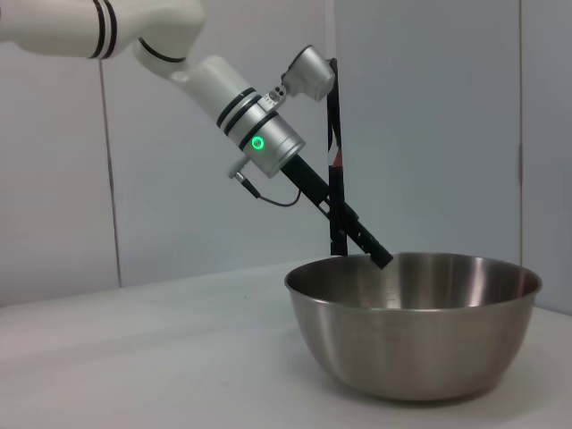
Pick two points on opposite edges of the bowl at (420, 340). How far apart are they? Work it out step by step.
Physical size ~ 18.1 cm
Opposite edges: (300, 327), (526, 327)
Apparent size = 526 - 300 = 226 px
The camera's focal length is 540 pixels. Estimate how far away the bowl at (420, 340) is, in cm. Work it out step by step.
Depth = focal length * physical size / apparent size = 540 * 18.1 / 226 = 43.2 cm
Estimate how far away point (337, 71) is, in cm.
102.5
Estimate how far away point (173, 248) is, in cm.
91.3
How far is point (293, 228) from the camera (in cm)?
102.0
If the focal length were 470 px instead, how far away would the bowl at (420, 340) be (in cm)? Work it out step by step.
Depth = focal length * physical size / apparent size = 470 * 18.1 / 226 = 37.6 cm
